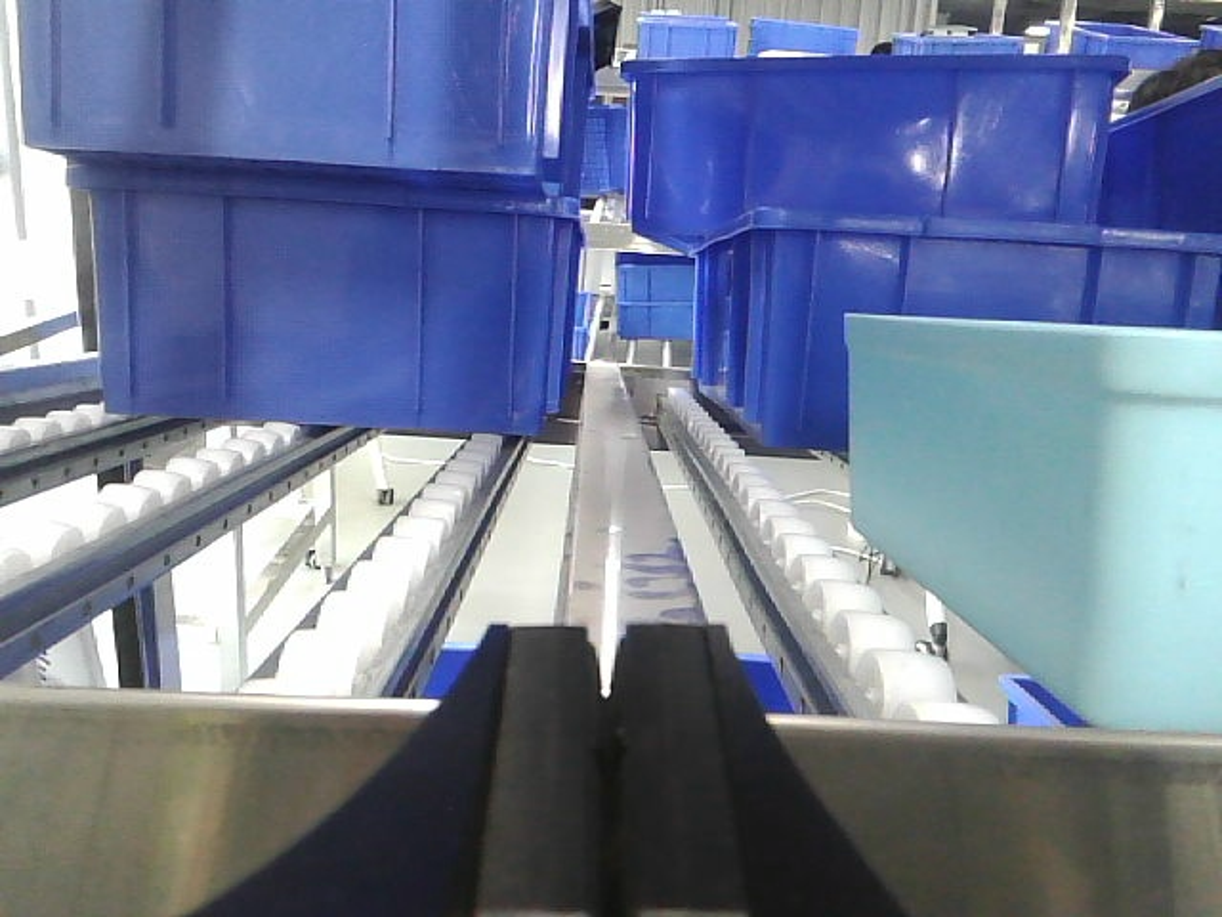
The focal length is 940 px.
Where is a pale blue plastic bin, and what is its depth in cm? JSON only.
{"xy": [1037, 478], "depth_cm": 29.4}
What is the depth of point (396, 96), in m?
0.566
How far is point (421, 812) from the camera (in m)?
0.075
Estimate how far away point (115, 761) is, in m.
0.196
